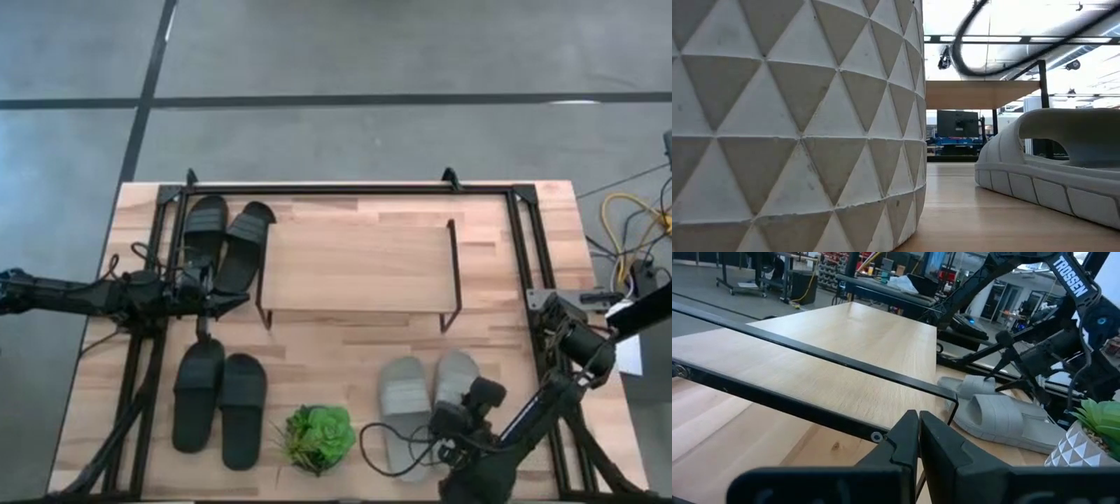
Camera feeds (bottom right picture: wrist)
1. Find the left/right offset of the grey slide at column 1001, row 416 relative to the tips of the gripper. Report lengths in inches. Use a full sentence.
Lining my fingers up with the grey slide at column 1001, row 416 takes a sideways move of 7.3 inches to the right.
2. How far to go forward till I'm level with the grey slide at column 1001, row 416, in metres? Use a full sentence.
Projected onto the approach axis, the distance from the fingertips to the grey slide at column 1001, row 416 comes to 0.286 metres.
